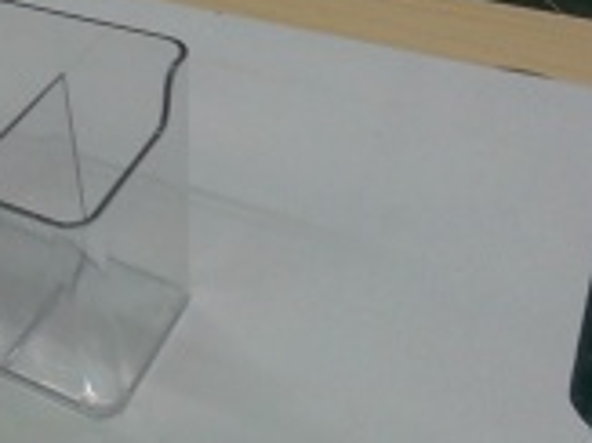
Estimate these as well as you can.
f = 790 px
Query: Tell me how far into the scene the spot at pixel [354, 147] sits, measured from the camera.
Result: Approximately 335 millimetres
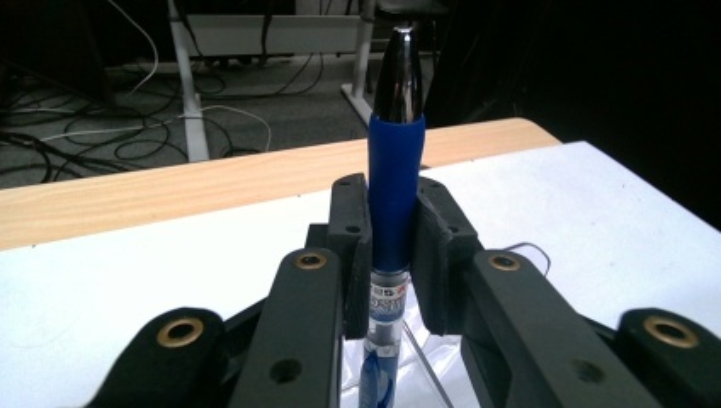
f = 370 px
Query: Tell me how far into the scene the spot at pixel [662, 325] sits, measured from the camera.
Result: Approximately 60 millimetres
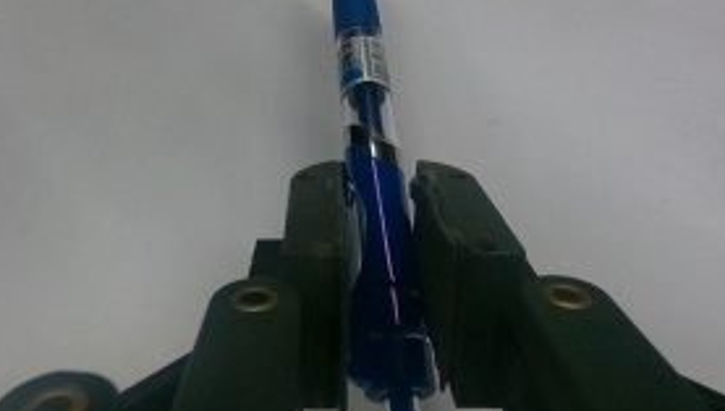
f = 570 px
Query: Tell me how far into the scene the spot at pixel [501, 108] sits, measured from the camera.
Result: Approximately 158 millimetres
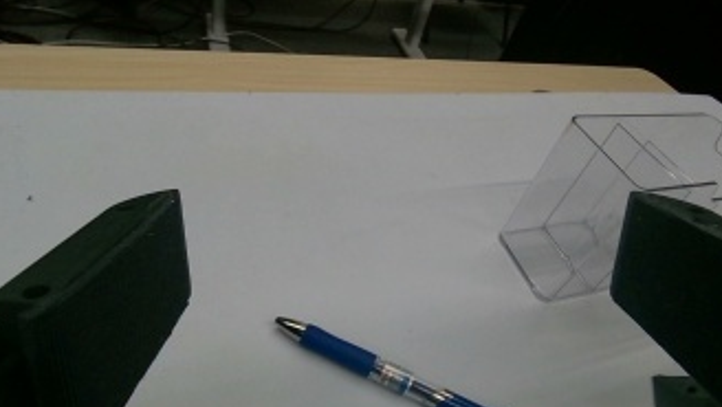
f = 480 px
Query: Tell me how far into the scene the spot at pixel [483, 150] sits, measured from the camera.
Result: Approximately 407 millimetres
